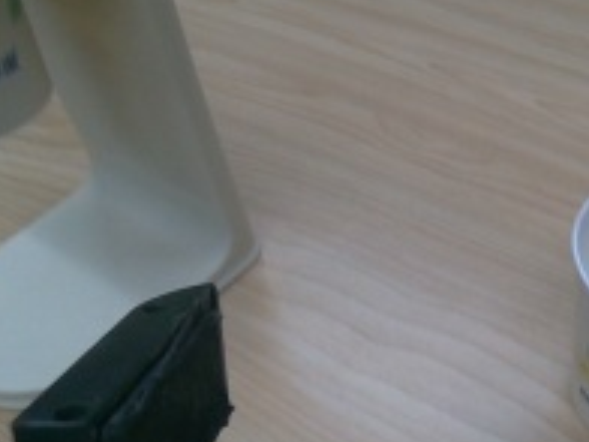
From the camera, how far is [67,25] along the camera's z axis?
272 mm

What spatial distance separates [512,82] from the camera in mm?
381

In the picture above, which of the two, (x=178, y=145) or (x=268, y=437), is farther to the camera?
(x=178, y=145)

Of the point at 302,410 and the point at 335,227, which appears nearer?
the point at 302,410

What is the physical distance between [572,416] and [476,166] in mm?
148

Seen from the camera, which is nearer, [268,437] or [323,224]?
[268,437]

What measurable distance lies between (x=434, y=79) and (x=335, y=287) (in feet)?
0.55

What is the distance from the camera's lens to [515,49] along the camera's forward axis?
407 millimetres

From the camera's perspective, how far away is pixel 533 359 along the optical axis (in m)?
0.25

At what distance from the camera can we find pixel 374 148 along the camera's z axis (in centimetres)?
35.8

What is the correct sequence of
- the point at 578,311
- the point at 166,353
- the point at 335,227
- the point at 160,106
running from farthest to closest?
the point at 335,227
the point at 160,106
the point at 578,311
the point at 166,353

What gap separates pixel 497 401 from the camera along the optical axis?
23.8 cm

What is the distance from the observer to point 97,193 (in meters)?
0.35

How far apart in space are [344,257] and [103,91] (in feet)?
0.40

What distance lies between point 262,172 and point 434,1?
202 millimetres

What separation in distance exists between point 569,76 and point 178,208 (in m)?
0.24

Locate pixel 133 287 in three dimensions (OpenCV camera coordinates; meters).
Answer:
(-0.068, 0.029, 0.300)

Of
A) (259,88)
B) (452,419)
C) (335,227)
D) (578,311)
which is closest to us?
(578,311)

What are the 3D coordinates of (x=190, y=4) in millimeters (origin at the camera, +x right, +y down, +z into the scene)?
(-72, -157, 511)

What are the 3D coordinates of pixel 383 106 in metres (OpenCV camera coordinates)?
(0.053, -0.067, 0.385)

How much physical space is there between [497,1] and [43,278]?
0.34 m

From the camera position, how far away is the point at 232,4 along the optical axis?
502 mm

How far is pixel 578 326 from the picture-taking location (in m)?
0.19
